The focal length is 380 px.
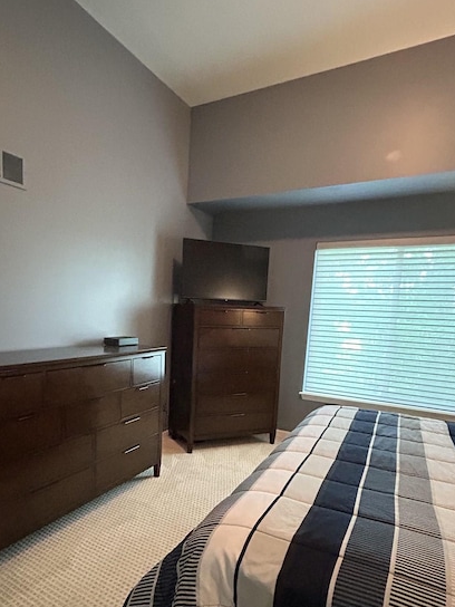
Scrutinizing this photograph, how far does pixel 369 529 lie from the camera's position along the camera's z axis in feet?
3.31

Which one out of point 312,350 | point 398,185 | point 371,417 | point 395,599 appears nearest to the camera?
point 395,599

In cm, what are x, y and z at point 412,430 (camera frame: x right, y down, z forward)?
(92, 66, 200)

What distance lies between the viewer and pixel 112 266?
292 cm

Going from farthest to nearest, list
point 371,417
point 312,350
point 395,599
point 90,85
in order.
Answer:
1. point 312,350
2. point 90,85
3. point 371,417
4. point 395,599

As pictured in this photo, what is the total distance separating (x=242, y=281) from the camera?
3.69 metres

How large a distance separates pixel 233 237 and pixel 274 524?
348 cm

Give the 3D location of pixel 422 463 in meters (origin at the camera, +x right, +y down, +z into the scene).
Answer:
(0.76, 0.65, 1.55)

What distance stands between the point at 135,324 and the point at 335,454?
209 centimetres

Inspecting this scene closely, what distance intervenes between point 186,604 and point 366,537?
0.50 m

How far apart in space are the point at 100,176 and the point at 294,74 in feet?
5.68

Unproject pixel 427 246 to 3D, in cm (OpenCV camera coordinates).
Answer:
(162, -42, 354)

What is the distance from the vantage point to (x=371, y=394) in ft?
12.0

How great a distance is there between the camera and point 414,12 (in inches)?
111

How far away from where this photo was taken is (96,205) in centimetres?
277

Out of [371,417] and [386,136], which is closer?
[371,417]

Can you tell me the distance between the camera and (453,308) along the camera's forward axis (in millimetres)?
3448

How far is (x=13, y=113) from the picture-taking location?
7.16ft

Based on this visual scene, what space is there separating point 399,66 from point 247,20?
1.11 m

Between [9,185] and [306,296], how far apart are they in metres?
2.71

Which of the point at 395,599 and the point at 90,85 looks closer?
the point at 395,599

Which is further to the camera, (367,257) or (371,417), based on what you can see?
(367,257)

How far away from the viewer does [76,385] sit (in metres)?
1.89
